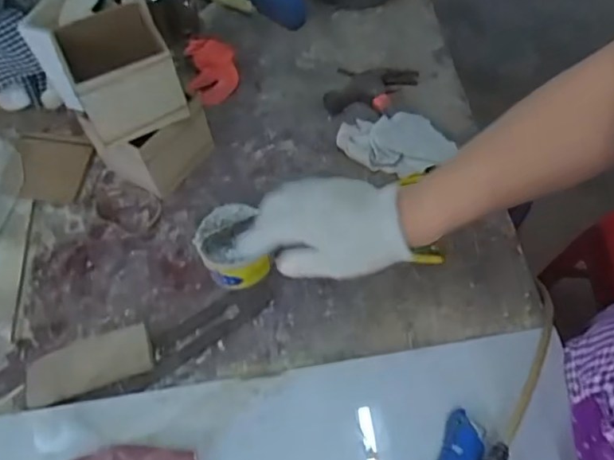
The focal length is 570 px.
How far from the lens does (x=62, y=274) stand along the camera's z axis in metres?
0.686

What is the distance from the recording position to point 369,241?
19.40 inches

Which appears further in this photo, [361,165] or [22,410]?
[361,165]

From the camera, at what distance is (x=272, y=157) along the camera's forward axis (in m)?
0.744

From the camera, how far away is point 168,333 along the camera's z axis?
639 mm

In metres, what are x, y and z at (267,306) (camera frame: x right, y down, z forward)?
(-0.041, 0.082, 0.645)

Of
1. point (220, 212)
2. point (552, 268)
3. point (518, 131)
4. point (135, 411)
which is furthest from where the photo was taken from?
point (552, 268)

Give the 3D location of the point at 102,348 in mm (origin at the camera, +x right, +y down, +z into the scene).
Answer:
(-206, 118, 615)

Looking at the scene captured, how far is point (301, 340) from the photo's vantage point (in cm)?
62.3

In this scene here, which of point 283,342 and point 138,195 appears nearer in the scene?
point 283,342

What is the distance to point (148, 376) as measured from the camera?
24.16 inches

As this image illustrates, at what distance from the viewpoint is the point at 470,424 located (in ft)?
1.785

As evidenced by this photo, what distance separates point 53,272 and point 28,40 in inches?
11.14

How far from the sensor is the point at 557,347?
57.5cm

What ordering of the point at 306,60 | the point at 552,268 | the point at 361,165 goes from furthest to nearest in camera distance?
the point at 552,268 > the point at 306,60 > the point at 361,165

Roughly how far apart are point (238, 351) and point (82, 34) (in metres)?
0.377

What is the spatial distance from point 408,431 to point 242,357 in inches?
7.27

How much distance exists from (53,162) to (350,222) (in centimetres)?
47.2

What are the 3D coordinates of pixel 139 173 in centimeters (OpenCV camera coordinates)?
(-21.0, -7.5, 73.9)

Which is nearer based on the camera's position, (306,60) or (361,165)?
(361,165)

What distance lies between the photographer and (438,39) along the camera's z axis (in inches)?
32.21

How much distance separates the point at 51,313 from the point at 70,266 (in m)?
0.058

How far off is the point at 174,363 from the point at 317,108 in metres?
0.369
